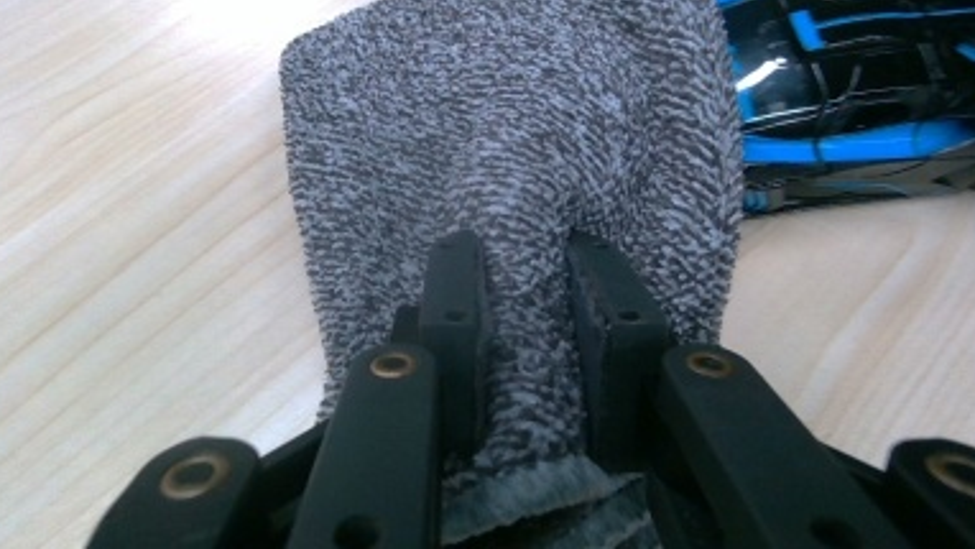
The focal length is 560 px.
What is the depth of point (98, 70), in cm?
16.9
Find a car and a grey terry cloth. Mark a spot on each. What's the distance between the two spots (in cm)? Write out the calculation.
Car: at (871, 37), depth: about 12.8 cm
Grey terry cloth: at (509, 100), depth: about 11.1 cm
Difference in the image plane: about 8.8 cm
Depth difference = 12.8 - 11.1 = 1.7 cm
Straight-line distance = sqrt(difference in the image plane^2 + depth difference^2) = sqrt(8.8^2 + 1.7^2) = 9.0 cm
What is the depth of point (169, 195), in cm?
15.2
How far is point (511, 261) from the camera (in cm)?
9.2
